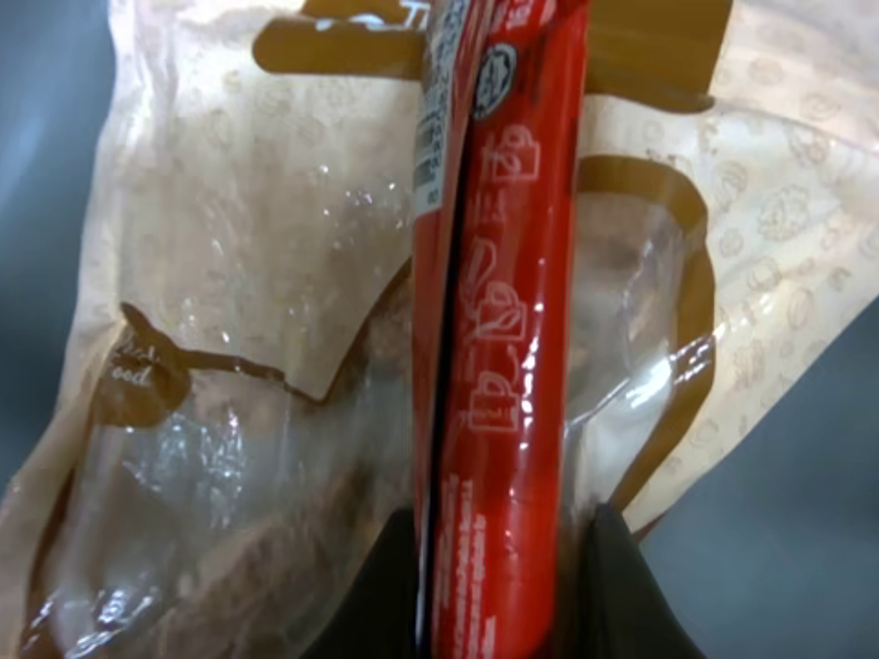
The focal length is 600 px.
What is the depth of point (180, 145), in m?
0.11
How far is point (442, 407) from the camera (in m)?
0.07
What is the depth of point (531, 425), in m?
0.07
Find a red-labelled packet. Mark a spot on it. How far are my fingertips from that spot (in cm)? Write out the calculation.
Where the fingertips would meet: pixel (485, 542), depth ≈ 9.5 cm
Red-labelled packet: pixel (499, 482), depth ≈ 6.6 cm
Forward = object depth - fingertip depth = 6.6 - 9.5 = -2.9 cm
Right of the fingertips ≈ 0.2 cm
Down from the fingertips ≈ -1.7 cm
Total distance = √(forward² + right² + down²) = √((-2.9)² + 0.2² + (-1.7)²) = 3.4 cm
